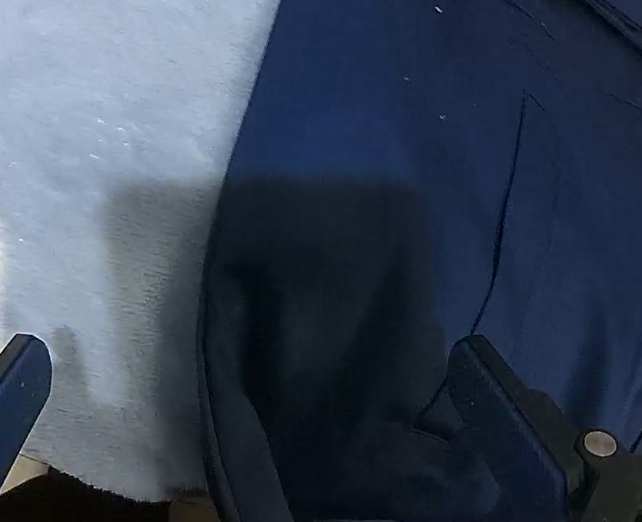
Operator: Now find how far the spot at 412,361 is from the spot at 181,436. Report lengths in mm.
Robot: About 65 mm.
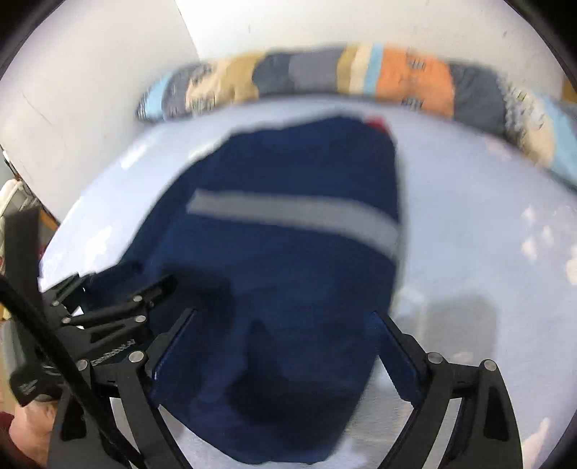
Operator: Now find how far the spot at 153,358 is from the spot at 417,176. Report lengths in mm.
Robot: About 317 mm.
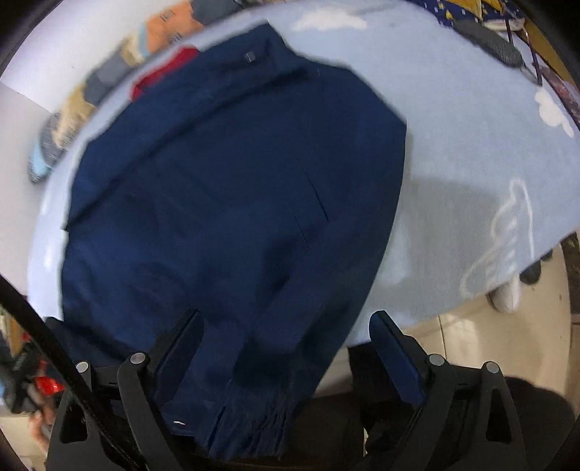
Operator: Now find how far the spot at 387,185 is from the spot at 210,268. Report lengths in mm.
Robot: About 148 mm.
